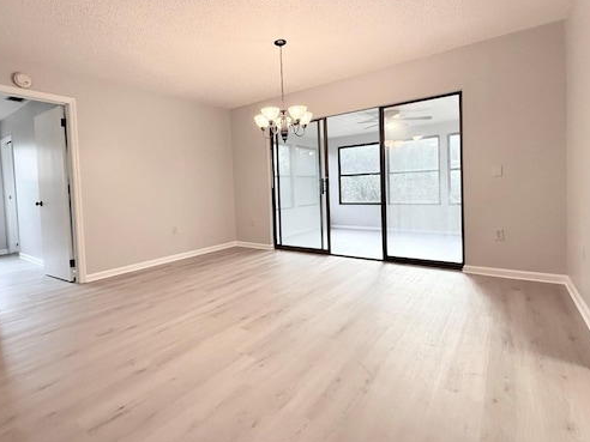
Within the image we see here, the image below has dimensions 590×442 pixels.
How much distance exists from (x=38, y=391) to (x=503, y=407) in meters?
2.38

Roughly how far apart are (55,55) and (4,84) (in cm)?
60

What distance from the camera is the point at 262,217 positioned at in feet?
18.4

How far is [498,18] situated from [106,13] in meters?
3.51

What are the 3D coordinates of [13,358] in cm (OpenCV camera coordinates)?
(-187, 91, 206)

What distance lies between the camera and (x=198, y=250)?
17.3 ft

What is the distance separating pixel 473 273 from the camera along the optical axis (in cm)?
385

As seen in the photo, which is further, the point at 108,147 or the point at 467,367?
the point at 108,147

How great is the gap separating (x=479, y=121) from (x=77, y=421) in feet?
14.0

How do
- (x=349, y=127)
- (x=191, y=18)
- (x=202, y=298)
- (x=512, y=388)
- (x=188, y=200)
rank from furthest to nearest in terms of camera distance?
1. (x=349, y=127)
2. (x=188, y=200)
3. (x=202, y=298)
4. (x=191, y=18)
5. (x=512, y=388)

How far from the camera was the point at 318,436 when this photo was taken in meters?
1.45

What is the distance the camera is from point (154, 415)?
1557 mm

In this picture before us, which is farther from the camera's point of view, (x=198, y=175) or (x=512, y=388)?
(x=198, y=175)

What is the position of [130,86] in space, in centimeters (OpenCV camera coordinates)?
(-230, -188, 415)

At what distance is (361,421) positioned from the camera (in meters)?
1.55

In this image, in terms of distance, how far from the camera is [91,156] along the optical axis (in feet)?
12.5

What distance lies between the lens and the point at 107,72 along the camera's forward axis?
143 inches

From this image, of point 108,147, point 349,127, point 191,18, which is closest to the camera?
point 191,18

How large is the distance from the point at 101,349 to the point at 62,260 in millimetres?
2412

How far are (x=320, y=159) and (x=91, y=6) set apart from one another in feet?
11.5

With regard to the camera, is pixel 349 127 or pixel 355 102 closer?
pixel 355 102

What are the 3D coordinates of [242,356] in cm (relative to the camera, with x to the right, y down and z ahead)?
(-34, 86, 209)

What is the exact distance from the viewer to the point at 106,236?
13.2 feet
